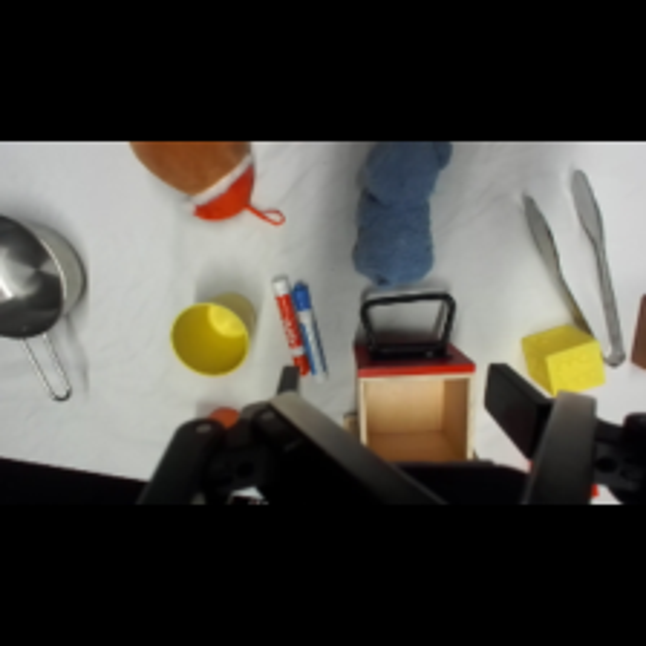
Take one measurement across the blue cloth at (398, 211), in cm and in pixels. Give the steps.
Physical span ≈ 6.9 cm
Edge pixels: (359, 204), (427, 217)
Span in pixels = √((427 − 359)² + (217 − 204)²) = 69 px
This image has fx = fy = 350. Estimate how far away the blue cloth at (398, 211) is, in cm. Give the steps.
Depth = focal length × physical span / span in pixels = 350 × 6.9 / 69 = 35.0 cm
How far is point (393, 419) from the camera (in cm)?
45.9
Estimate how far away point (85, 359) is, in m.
0.45
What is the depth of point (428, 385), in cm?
44.4
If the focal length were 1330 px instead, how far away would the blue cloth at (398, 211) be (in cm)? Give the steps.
Depth = focal length × physical span / span in pixels = 1330 × 6.9 / 69 = 133.0 cm
